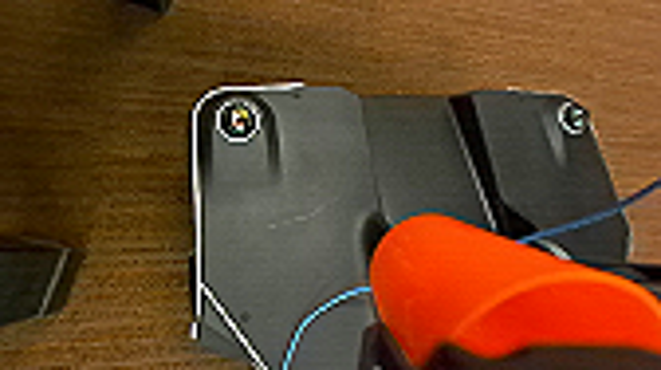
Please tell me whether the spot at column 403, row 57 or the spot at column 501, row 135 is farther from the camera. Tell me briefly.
The spot at column 403, row 57, it's more distant.
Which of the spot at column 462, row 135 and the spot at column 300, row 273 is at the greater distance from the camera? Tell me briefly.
The farther one is the spot at column 462, row 135.
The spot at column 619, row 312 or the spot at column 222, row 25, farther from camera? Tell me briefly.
The farther one is the spot at column 222, row 25.
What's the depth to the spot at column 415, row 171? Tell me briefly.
Its depth is about 21.3 in.
